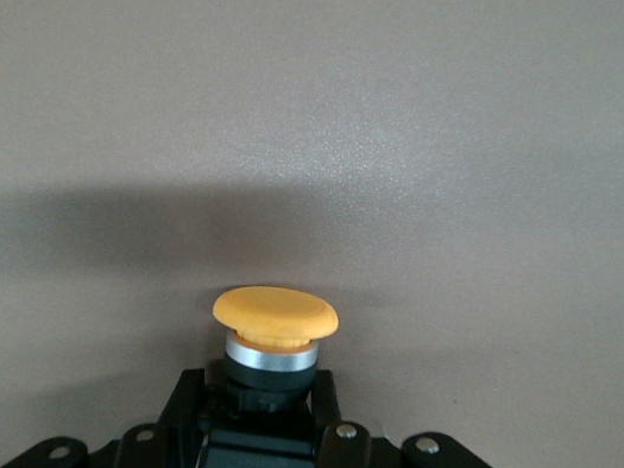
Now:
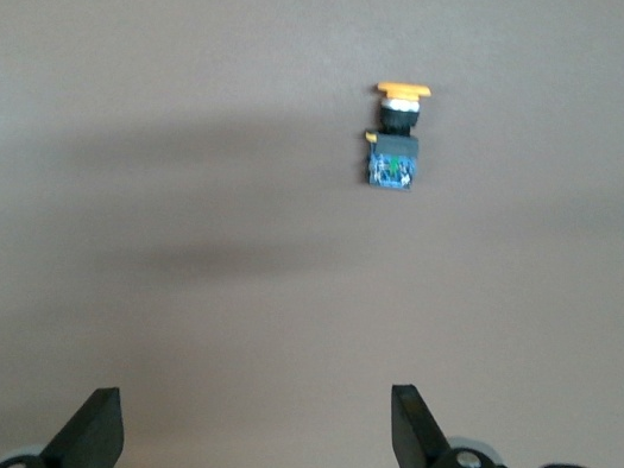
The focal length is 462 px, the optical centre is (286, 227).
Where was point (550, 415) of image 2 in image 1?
out of view
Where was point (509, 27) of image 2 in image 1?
[498, 172]
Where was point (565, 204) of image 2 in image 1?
out of view
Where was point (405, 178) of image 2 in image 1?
out of view
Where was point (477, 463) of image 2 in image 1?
on the gripper
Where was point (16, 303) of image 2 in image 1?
out of view
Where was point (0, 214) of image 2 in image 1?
out of view
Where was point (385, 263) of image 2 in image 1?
out of view
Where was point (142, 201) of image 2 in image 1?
out of view
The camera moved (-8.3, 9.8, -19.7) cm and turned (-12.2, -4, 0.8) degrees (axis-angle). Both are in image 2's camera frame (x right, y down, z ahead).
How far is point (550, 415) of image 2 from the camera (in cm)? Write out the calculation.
In image 1: out of view, so can't triangulate
Depth ≈ 43.4 cm
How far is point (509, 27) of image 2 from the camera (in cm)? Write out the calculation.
In image 1: (498, 172)
Lens distortion: small
With the camera's turn undone = (498, 172) rotated by (12.2, 4, -0.8) degrees = (549, 60)
Parallax in x = 549 - 509 = 40 px
Pixels from centre = 549 - 286 = 263 px
Depth = (focal length · move right - pixels from centre · move ahead) / parallax = (462 · (-8.3) - 263 · (-19.7)) / 40 = (-3834.6 - (-5181.1)) / 40 = 1346.5 / 40 = 33.7 cm
